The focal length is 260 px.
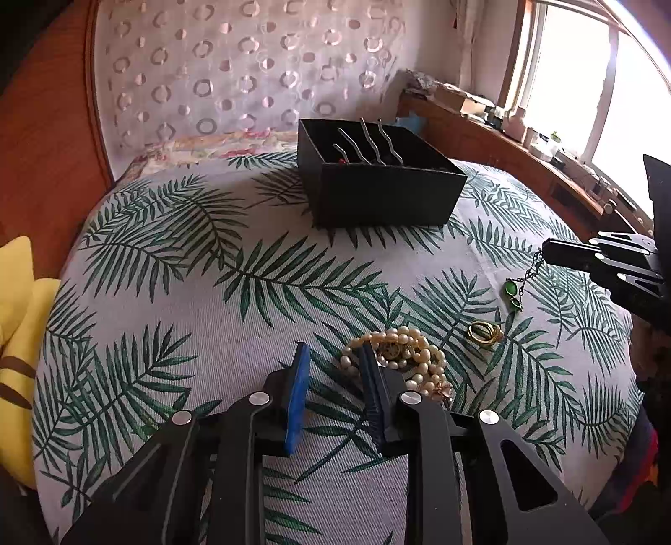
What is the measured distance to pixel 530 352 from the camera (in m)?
0.144

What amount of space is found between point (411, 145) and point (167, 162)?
3.448ft

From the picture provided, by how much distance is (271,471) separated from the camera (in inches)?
3.58

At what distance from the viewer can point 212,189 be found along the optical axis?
0.747 feet

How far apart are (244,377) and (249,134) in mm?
1371

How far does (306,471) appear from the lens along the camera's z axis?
93 millimetres

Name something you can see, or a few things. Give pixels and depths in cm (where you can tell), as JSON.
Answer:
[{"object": "green pendant chain", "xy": [529, 273]}, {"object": "black box", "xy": [378, 185], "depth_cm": 17.5}]

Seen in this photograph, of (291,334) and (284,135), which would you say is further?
(284,135)

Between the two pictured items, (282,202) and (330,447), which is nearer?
(330,447)

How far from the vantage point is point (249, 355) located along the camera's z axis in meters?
0.127

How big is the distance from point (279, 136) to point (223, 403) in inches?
52.20

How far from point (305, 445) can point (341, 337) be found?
2.42 inches

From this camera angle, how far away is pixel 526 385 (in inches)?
5.00

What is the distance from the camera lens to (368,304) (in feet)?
0.517

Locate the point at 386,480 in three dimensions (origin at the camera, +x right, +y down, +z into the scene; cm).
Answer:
(2.4, 9.0, 9.2)

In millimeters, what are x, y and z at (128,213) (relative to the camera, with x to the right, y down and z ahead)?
(-213, -74, 196)

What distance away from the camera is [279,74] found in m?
1.381

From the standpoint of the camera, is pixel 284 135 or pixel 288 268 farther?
pixel 284 135
